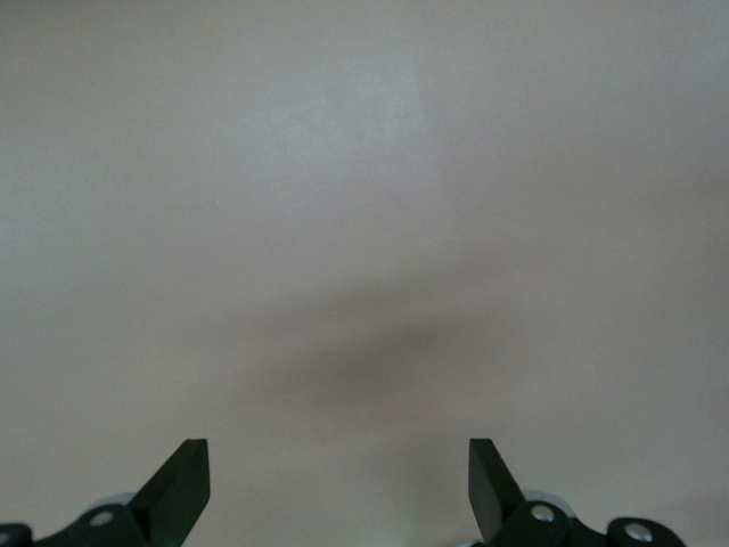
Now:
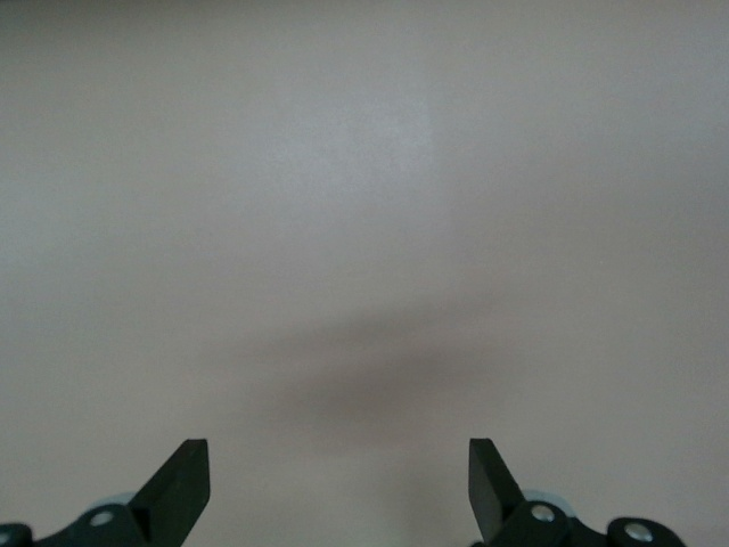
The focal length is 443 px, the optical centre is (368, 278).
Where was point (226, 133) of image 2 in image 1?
[191, 103]
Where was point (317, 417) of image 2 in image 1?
[314, 403]
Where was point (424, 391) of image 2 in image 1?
[425, 369]
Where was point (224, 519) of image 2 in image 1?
[226, 512]
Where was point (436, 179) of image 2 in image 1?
[427, 141]
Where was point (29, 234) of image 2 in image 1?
out of view
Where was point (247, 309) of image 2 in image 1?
[231, 295]
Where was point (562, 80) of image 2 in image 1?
[560, 21]
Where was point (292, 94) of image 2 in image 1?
[261, 54]
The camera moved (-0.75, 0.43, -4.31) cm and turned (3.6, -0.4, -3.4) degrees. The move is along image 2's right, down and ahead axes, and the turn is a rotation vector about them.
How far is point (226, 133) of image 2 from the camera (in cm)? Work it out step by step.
Same point in image 1: (191, 103)
Lens distortion: small
Corrected for the turn = (191, 103) rotated by (-3.6, 0.4, 3.4) degrees = (208, 125)
Disparity in x = 208 − 226 = -18 px
Pixels from centre = 208 − 368 = -160 px
Depth = (focal length × move right − pixels from centre × move ahead) / disparity = (443 × (-0.75) − (-160) × (-4.31)) / (-18) = (-332.25 − 689.6) / (-18) = -1021.85 / (-18) = 56.8 cm
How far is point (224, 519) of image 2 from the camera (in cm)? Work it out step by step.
Same point in image 1: (226, 512)
Lens distortion: small
Corrected for the turn = (226, 512) rotated by (-3.6, 0.4, 3.4) degrees = (209, 539)
Disparity in y = 539 − 519 = 20 px
Pixels from centre = 539 − 278 = 261 px
Depth = (focal length × move down − pixels from centre × move ahead) / disparity = (443 × 0.43 − 261 × (-4.31)) / 20 = (190.49 − (-1124.91)) / 20 = 1315.4 / 20 = 65.8 cm
